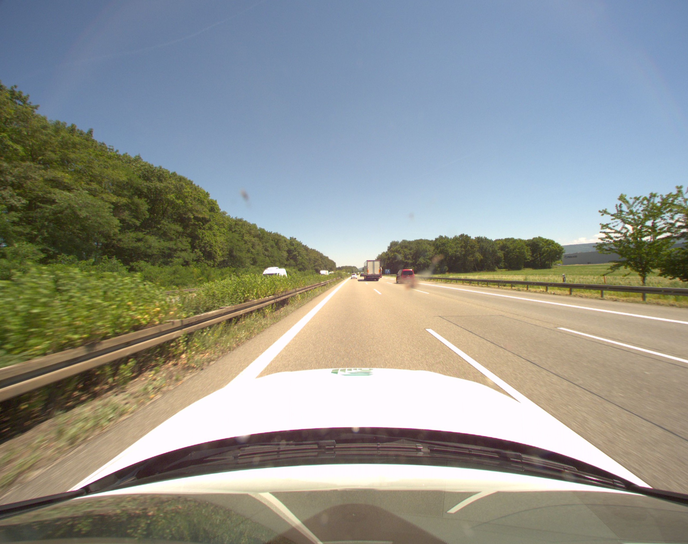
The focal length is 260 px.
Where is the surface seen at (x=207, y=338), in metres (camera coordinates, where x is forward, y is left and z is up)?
(5.31, 2.91, -1.37)

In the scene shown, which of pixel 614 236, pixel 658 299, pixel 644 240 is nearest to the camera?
pixel 658 299

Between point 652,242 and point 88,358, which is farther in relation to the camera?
point 652,242

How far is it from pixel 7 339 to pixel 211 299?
3825 millimetres

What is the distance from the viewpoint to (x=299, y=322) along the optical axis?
810 cm

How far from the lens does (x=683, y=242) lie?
16.0 metres

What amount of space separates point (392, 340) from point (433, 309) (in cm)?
530

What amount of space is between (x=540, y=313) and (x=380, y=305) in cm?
606

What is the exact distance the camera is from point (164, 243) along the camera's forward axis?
141ft

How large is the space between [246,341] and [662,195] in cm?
2527

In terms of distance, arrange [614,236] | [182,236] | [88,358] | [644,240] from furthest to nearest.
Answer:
[182,236]
[614,236]
[644,240]
[88,358]

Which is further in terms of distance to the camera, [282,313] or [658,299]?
[658,299]

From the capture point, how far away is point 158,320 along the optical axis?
489 cm

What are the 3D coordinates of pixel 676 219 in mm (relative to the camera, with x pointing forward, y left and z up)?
(15329, -19548, 2985)

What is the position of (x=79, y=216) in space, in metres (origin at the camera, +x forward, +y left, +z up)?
(24.52, 25.68, 5.06)

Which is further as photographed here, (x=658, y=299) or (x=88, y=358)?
(x=658, y=299)

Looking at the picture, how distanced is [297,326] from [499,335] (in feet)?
17.3

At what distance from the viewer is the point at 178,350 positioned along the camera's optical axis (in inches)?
176

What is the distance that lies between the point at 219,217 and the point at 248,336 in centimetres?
7006

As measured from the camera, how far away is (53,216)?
25.6 meters

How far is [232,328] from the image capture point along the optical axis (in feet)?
21.9

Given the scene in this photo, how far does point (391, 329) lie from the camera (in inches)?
270

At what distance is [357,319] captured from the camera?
842 cm
